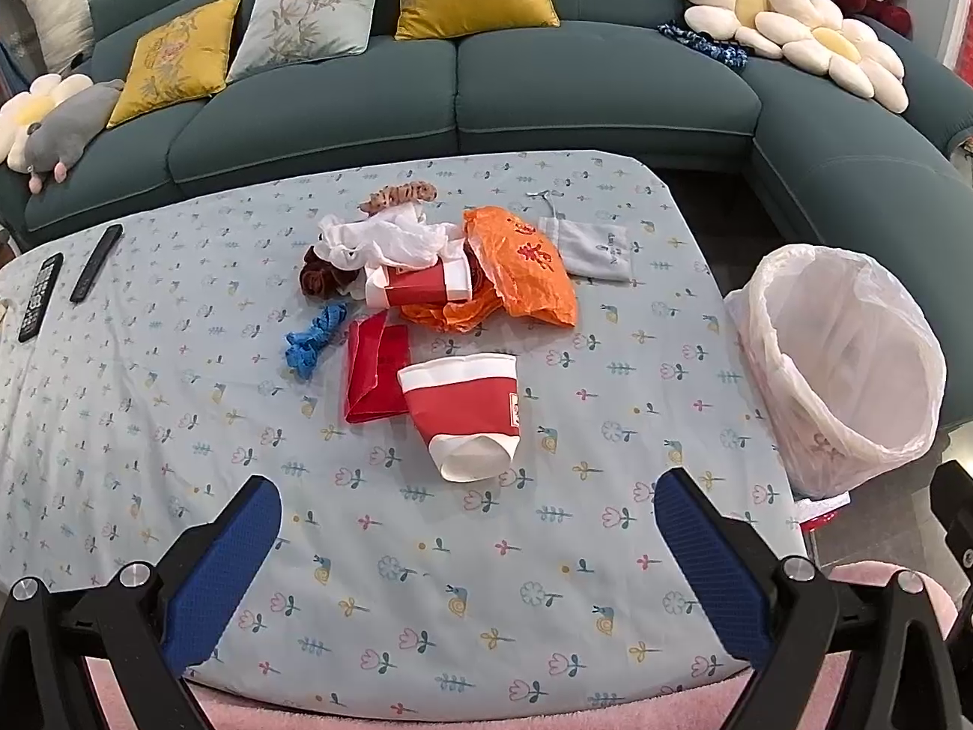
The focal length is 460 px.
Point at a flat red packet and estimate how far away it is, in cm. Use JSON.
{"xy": [372, 375], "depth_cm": 33.8}
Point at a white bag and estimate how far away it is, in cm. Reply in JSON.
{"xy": [844, 371], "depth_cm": 42.3}
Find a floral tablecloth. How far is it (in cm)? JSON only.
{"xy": [162, 393], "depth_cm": 38.4}
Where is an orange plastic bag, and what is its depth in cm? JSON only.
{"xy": [522, 270], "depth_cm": 38.0}
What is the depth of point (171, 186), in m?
0.927
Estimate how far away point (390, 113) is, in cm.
86.0
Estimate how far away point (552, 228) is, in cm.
44.5
